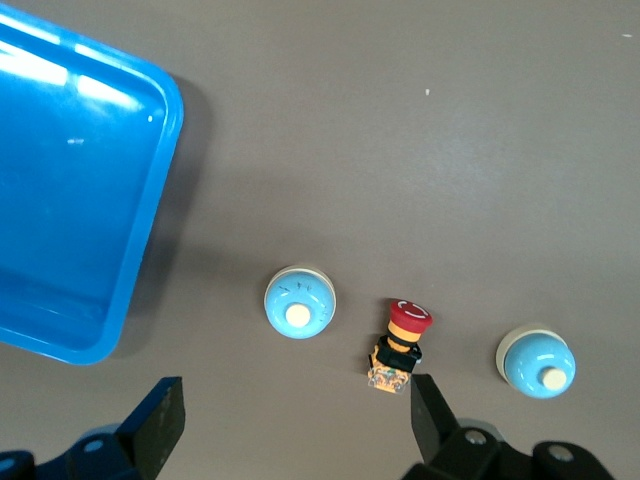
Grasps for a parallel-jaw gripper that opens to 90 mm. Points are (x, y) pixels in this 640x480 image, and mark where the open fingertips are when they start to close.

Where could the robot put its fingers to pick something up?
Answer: [[254, 291], [345, 306]]

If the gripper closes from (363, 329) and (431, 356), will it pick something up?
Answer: Yes

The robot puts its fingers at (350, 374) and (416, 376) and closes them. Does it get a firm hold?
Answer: Yes

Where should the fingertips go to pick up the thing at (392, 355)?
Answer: [[366, 333], [427, 351]]

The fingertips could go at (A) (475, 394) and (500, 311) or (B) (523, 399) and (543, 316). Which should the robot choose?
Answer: B

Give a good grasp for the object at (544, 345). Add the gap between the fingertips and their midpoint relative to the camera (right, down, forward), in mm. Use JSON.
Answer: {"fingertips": [[499, 388], [566, 326]], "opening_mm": 83, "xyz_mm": [194, 108, 354]}

